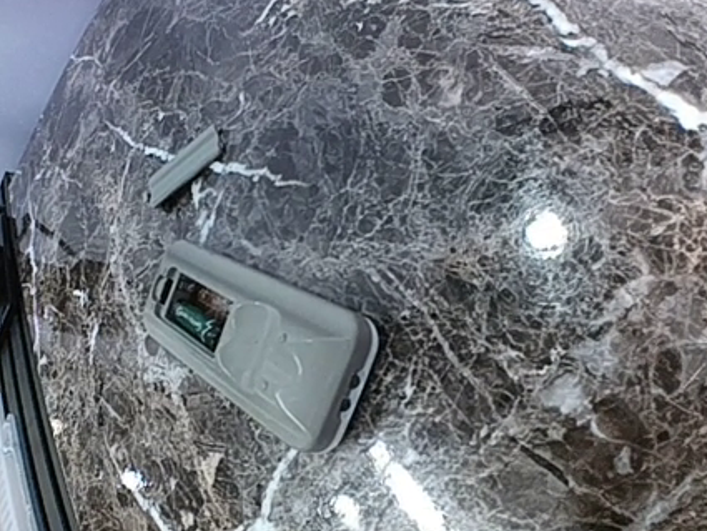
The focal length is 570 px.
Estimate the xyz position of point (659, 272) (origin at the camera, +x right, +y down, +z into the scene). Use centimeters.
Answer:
(8.0, 0.1, 13.4)

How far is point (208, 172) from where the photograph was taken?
0.29m

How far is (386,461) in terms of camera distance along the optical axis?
17.2cm

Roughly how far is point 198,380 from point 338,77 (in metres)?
0.15

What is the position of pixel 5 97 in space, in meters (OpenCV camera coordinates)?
(-0.437, -0.218, 0.608)

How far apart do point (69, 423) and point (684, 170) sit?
35.7 centimetres

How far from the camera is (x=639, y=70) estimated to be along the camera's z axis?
151 mm

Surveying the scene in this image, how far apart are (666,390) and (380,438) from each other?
0.09 metres

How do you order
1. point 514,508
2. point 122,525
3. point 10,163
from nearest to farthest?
point 514,508 < point 122,525 < point 10,163

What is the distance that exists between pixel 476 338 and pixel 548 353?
2.4 centimetres

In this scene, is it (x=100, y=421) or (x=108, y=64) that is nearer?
(x=100, y=421)

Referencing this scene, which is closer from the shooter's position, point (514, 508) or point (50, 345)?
point (514, 508)

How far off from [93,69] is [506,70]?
1.550 feet

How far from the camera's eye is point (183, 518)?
0.23m

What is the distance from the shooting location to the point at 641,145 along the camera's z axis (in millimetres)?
146

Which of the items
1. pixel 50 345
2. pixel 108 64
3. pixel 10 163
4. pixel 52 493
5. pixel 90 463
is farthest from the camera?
pixel 10 163

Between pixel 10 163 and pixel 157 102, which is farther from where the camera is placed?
pixel 10 163

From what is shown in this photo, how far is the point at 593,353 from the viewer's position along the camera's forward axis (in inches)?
5.53

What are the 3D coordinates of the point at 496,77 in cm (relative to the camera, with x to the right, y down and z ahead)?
(5.0, -6.4, 18.6)

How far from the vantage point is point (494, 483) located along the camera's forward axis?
147 mm

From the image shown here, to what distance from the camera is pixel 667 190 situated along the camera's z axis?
13.8cm

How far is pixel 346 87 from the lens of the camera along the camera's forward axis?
0.24 m

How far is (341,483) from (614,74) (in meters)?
0.16
